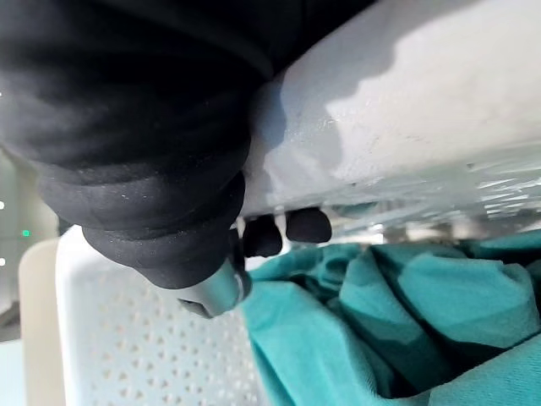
Q1. Please determine whether pixel (x=468, y=377) is closer to the camera than pixel (x=227, y=370).
[1] Yes
[2] No
A1. [1]

Q2. Compare pixel (x=325, y=126) with pixel (x=291, y=369): which one is closer to the camera?
[1] pixel (x=291, y=369)
[2] pixel (x=325, y=126)
A2. [2]

Q3. Please determine whether pixel (x=254, y=205) is closer to the camera than pixel (x=445, y=48).
[1] No
[2] Yes
A3. [1]

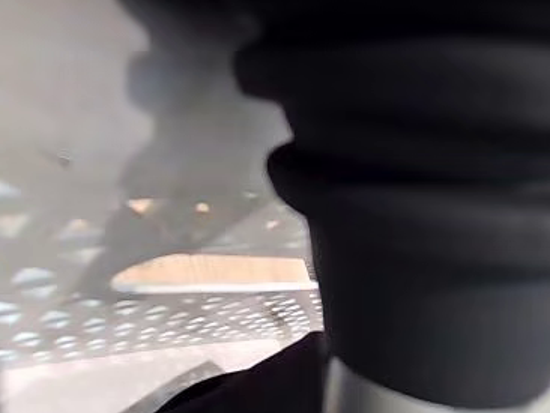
Q4. Compare pixel (x=359, y=358) with pixel (x=5, y=242): which one is closer to the camera?
[1] pixel (x=5, y=242)
[2] pixel (x=359, y=358)
A4. [2]

Q5. Please determine whether pixel (x=268, y=86) is closer to the camera than pixel (x=187, y=134).
[1] No
[2] Yes
A5. [2]

